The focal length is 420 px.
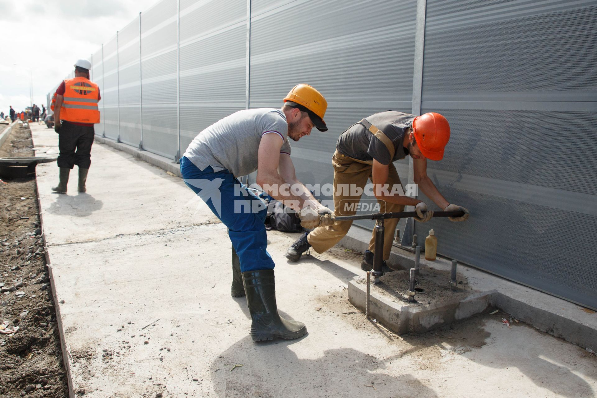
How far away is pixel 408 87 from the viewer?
4113 millimetres

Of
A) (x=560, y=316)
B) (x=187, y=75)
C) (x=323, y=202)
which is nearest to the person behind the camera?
(x=560, y=316)

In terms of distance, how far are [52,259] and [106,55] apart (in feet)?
62.6

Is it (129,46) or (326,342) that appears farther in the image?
(129,46)

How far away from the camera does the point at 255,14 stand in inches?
274

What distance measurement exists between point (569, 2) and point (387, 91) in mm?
1746

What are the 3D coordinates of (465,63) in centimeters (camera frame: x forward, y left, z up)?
(359, -142, 115)

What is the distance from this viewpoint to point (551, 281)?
3184 millimetres

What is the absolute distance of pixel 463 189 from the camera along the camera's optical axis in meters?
3.73

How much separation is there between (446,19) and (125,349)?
3.62 meters

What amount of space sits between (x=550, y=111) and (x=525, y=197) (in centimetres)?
67

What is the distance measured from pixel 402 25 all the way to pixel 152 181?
608cm

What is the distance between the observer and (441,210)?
3.93m

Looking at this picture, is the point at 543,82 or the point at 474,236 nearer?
the point at 543,82

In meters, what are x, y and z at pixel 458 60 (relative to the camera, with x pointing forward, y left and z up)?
(3.63, -1.38, 1.19)

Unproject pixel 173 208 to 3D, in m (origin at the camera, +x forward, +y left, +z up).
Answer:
(6.30, 1.87, -0.14)

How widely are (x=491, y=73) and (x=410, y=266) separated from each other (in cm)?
180

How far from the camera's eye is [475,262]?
3.71 m

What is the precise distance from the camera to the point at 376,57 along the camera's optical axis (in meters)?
4.48

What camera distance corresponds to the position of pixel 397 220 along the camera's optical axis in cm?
385

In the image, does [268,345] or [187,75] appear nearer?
[268,345]

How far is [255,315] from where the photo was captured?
2.75 m

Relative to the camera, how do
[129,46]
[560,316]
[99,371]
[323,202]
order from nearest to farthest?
[99,371]
[560,316]
[323,202]
[129,46]
